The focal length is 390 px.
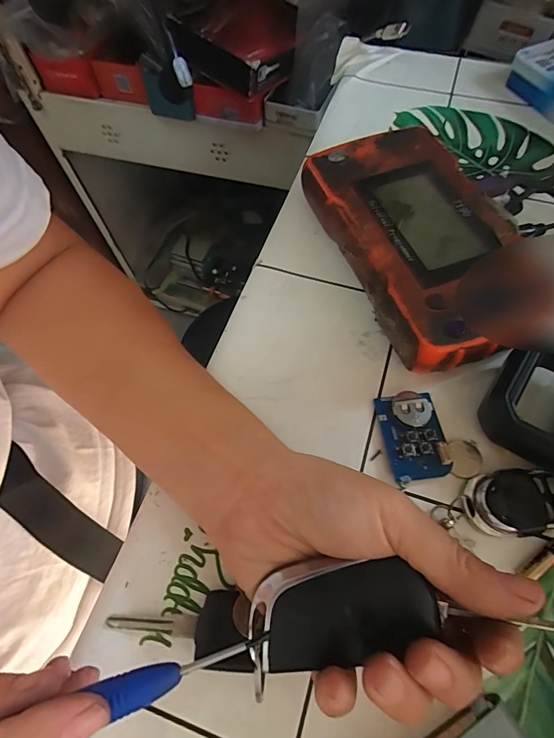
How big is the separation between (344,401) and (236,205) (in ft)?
2.85

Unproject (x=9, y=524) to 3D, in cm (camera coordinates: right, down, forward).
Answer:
(-17.8, 10.4, 26.6)

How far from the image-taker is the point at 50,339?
0.23 meters

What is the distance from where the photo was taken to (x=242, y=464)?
0.17 meters

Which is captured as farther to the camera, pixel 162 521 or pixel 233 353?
pixel 233 353

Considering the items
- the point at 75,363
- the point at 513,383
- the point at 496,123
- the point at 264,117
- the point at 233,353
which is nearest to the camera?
the point at 513,383

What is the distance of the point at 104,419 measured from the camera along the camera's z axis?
8.16 inches

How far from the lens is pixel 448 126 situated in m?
0.34

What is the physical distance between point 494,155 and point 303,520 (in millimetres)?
329

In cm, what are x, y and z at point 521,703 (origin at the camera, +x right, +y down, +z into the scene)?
(10.2, 14.0, 16.4)

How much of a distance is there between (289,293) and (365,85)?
0.830 ft

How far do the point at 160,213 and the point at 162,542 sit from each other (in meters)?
1.04

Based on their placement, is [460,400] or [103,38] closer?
[460,400]

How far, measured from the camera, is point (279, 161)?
0.61 metres

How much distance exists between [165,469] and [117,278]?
0.441 ft

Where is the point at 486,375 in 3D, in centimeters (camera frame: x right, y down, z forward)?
(12.4, 0.4, 23.1)

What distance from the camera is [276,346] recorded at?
0.25 m

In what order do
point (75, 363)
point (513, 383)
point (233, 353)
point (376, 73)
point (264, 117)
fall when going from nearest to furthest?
point (513, 383), point (75, 363), point (233, 353), point (376, 73), point (264, 117)

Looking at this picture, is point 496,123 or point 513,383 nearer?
point 513,383

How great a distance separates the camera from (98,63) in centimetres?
57.7

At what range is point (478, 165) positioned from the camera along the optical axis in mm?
314

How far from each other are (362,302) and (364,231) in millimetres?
45

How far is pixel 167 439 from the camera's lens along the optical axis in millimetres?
183
